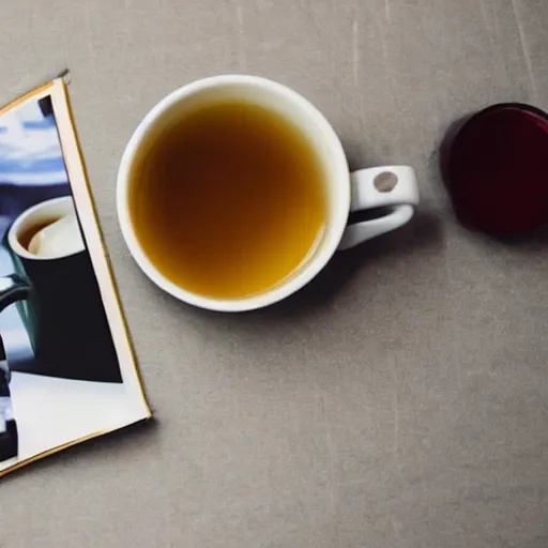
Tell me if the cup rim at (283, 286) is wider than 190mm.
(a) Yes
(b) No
b
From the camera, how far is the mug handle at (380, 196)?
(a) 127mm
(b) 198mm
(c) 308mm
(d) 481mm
d
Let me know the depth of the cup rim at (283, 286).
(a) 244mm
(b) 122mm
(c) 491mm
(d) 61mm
c
